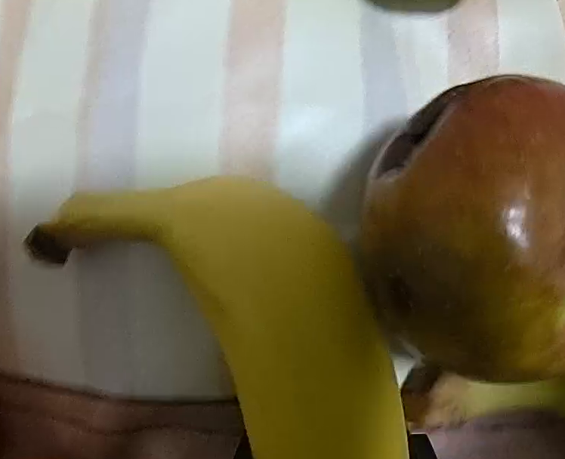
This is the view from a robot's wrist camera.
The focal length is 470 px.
Question: Let me know the depth of point column 338, row 309. I need it in cm. Just the number.
Answer: 8.6

Question: Which is more close to camera, point column 531, row 45 or point column 331, row 377?
Answer: point column 331, row 377

Question: Let me know the depth of point column 408, row 89. I need it in cm. Just the number.
Answer: 12.8

Question: What distance is point column 136, row 217 from the camera at? I need it in cm. Just the number.
Answer: 10.1

Question: Estimate how far from the lens point column 549, row 436 is. I need it in cm. Just the number.
Answer: 12.1

Question: What depth would a depth sensor at the camera report for point column 73, row 342? I need it in cm. Just the number.
Answer: 12.6

